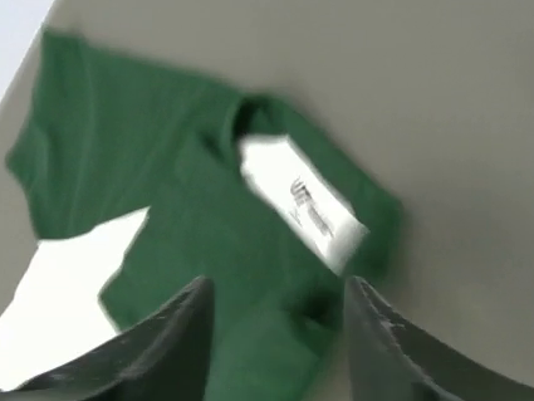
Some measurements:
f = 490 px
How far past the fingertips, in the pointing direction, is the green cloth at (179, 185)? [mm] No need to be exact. ~184 mm
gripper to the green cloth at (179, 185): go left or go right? Left
